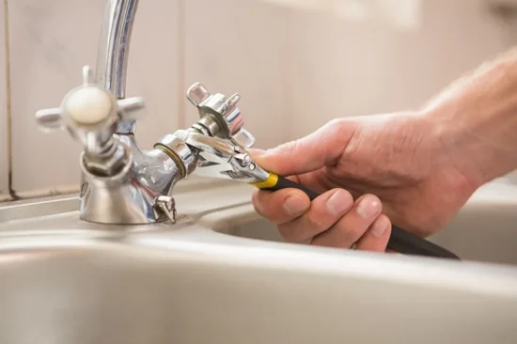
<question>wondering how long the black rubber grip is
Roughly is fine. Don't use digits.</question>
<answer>five inches</answer>
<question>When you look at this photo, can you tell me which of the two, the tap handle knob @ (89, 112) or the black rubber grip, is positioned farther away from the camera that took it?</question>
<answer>the black rubber grip</answer>
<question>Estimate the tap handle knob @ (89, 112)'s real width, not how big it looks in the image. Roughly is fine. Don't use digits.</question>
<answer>two inches</answer>
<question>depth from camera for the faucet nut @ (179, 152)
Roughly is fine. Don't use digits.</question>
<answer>nineteen inches</answer>
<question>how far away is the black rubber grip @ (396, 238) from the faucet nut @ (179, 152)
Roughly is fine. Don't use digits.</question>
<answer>seven inches</answer>
